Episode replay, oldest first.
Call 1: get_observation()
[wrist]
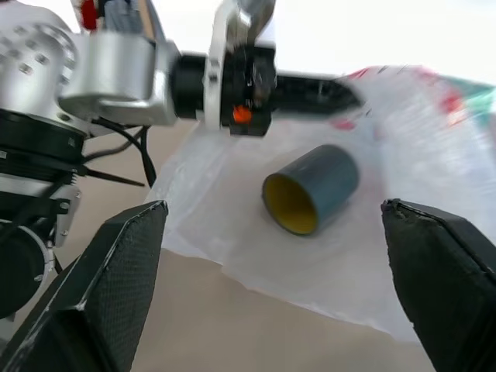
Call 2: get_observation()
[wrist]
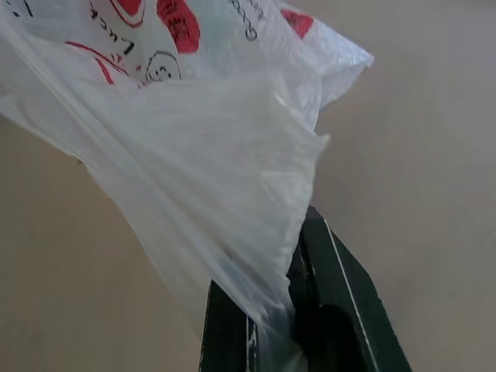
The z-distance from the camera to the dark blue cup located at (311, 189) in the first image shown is 11.2 inches.
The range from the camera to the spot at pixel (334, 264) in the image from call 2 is 2.5 inches.
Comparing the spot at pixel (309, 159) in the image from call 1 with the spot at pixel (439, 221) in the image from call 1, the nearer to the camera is the spot at pixel (439, 221) in the image from call 1.
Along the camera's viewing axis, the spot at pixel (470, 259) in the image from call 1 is 2.5 inches out.
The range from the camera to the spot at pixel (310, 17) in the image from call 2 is 8.2 inches.
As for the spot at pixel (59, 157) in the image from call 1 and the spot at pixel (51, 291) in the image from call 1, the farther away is the spot at pixel (59, 157) in the image from call 1.
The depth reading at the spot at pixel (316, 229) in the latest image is 2.8 inches.
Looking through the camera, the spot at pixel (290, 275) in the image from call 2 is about 2.6 inches away.
